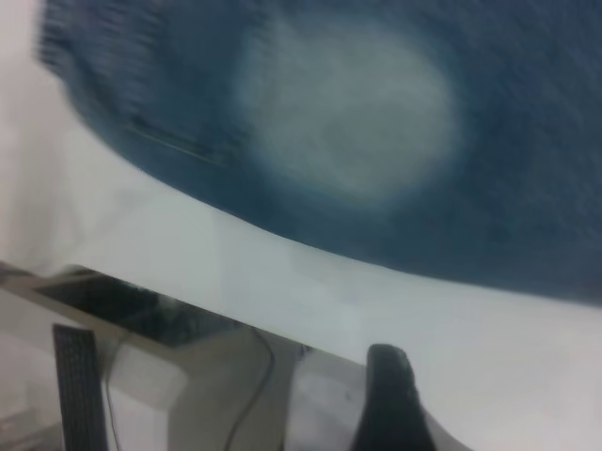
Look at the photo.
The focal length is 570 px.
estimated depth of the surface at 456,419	13.9 inches
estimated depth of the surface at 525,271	12.4 inches
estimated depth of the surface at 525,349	12.8 inches
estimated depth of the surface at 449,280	13.4 inches
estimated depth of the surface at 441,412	14.1 inches
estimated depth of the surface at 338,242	15.0 inches
